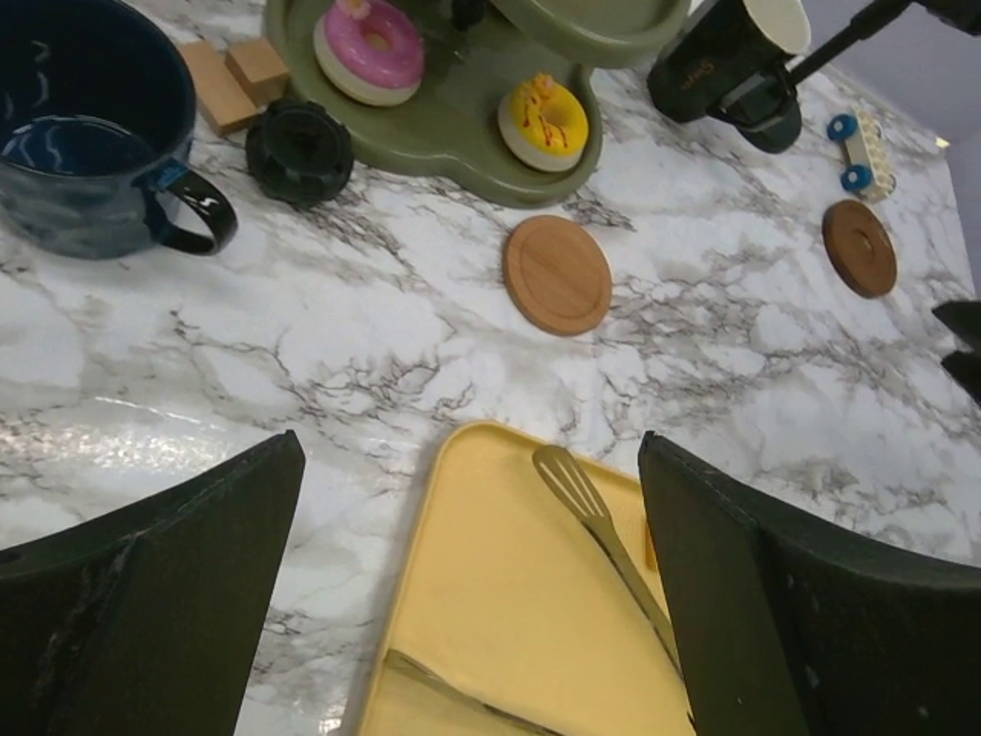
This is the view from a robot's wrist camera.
Query: If the pink-iced toy doughnut seen at (x=365, y=42) tows the yellow-iced toy doughnut seen at (x=543, y=121) behind it, which way is the pair heading in the image, right or left?
1) left 2) right
Result: 1) left
Query: If a robot told to pick up whichever of the yellow-iced toy doughnut seen at (x=543, y=121) or the pink-iced toy doughnut seen at (x=365, y=42) is on the right grabbed the wrong one, which did it grab?
1) the yellow-iced toy doughnut 2) the pink-iced toy doughnut
Result: 2) the pink-iced toy doughnut
